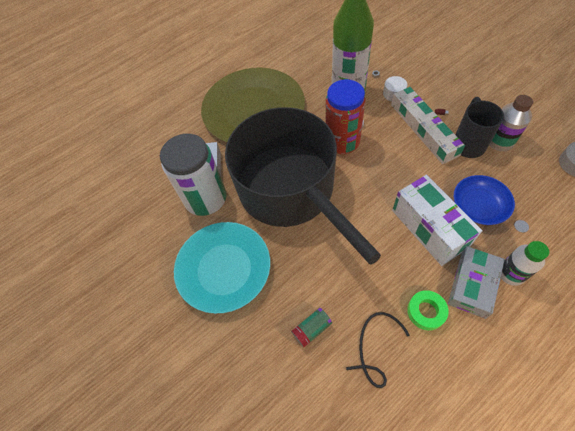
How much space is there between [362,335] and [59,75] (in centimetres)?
97.1

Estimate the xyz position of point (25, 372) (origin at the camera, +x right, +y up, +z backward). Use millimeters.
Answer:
(-439, -263, -677)

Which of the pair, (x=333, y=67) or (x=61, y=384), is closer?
(x=61, y=384)

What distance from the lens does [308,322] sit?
0.651 metres

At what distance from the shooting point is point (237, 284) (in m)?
0.721

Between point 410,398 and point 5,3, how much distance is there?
4.921ft

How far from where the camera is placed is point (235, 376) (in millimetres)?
650

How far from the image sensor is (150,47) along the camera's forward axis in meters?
1.061

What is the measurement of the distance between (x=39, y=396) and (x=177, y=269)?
0.293m

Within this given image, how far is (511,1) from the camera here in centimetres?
104.1

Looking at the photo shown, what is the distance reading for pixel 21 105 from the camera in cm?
98.9

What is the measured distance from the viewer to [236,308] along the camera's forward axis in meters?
0.680

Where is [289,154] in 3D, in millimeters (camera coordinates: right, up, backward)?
(4, 128, -851)

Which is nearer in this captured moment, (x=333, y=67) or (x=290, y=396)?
(x=290, y=396)

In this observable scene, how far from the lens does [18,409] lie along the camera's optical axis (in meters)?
0.650

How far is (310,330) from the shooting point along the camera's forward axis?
645 mm

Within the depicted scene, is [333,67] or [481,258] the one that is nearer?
[481,258]

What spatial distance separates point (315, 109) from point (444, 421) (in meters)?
0.651

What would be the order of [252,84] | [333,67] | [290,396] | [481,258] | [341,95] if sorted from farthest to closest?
[252,84], [333,67], [341,95], [481,258], [290,396]

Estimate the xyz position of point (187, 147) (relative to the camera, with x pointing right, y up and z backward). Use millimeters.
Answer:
(-171, 116, -688)

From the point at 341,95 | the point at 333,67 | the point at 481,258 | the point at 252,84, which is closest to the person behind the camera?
the point at 481,258

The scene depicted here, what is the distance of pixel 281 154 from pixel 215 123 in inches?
6.76

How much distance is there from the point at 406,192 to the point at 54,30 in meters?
1.065
